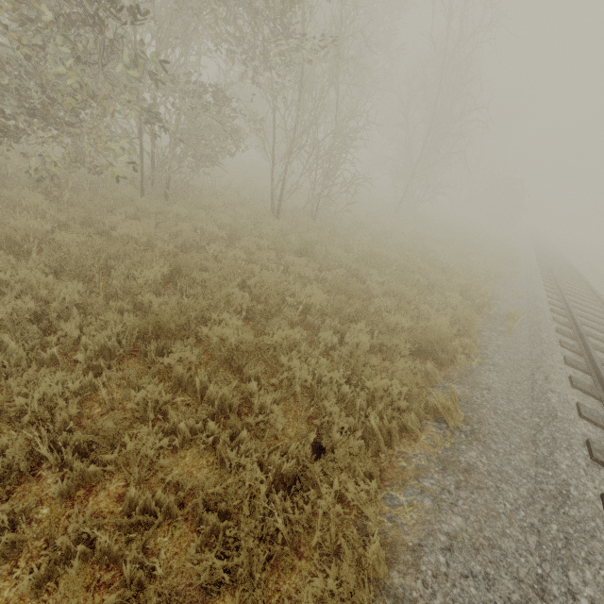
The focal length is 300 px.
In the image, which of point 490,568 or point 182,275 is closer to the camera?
point 490,568

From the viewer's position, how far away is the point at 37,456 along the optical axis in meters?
2.64

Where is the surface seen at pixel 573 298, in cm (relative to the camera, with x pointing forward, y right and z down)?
(1172, 1053, -13)

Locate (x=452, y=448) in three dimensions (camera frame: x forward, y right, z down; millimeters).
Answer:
(3654, 1821, 1776)

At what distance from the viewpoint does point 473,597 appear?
229 cm

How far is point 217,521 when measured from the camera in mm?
2559

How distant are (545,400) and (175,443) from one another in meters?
5.52

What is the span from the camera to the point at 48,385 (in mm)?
2920

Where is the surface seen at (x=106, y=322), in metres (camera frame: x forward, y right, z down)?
(4.27, -2.77, 0.29)

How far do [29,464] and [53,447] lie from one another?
48 centimetres

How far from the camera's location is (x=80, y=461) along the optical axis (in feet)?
9.41

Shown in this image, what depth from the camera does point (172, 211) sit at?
8.67m

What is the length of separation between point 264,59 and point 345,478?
35.8ft

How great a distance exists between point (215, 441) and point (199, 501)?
80cm

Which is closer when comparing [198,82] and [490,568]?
[490,568]

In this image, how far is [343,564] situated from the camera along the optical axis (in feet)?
7.06

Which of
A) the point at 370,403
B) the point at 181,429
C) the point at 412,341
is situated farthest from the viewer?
the point at 412,341

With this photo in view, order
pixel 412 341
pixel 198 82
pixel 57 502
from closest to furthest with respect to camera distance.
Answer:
pixel 57 502
pixel 412 341
pixel 198 82

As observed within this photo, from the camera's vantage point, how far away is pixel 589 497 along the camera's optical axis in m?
3.24

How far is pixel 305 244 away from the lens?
8.98 m

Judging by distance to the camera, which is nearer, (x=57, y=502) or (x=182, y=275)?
(x=57, y=502)
